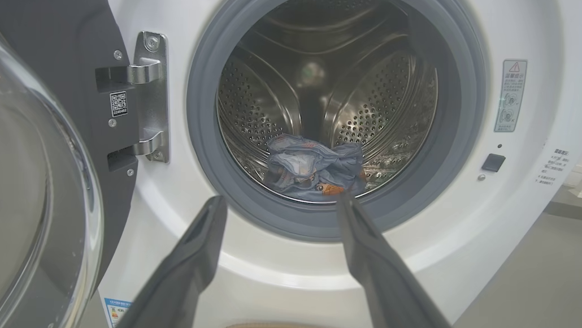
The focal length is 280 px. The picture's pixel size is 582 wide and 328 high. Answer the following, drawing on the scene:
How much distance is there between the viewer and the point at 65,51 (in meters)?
0.165

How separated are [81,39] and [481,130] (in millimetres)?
375

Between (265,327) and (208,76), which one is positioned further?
(265,327)

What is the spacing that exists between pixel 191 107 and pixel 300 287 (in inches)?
11.49

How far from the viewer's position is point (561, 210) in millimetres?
1129

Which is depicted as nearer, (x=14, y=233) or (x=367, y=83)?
(x=14, y=233)

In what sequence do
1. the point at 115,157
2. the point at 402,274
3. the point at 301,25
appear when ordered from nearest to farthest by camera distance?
the point at 402,274
the point at 115,157
the point at 301,25

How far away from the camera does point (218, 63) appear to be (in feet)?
0.854

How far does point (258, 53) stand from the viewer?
54.3 cm

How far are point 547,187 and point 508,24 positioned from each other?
20.4 cm

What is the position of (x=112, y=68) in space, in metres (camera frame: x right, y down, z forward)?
(-0.140, -0.074, 0.209)

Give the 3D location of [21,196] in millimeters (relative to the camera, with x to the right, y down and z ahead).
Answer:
(-166, 20, 163)

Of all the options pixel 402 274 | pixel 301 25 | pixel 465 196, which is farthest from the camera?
pixel 301 25

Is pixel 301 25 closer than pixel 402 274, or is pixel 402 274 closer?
pixel 402 274

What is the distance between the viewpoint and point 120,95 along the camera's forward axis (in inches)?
8.72

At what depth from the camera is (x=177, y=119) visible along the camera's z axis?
0.288m

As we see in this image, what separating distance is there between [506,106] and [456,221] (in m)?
0.158

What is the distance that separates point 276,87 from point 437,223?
396mm

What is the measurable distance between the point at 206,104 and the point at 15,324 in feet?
0.745

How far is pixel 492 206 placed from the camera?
34.6cm

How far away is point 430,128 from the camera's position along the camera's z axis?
1.119 ft

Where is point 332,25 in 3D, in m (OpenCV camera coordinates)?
(0.078, -0.260, 0.507)

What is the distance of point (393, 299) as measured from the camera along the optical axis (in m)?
0.065
